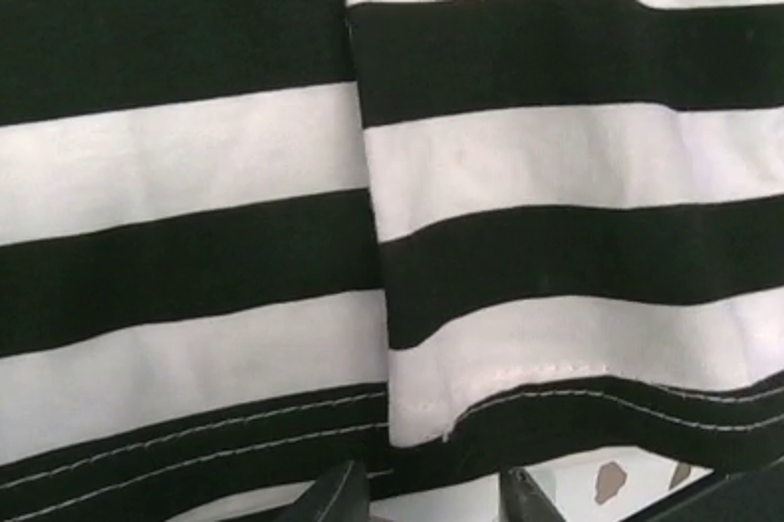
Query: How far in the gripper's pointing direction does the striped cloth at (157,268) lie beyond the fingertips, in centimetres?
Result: 2.5
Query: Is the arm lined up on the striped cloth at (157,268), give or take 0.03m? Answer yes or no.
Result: No
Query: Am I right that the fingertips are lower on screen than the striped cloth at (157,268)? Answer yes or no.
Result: Yes
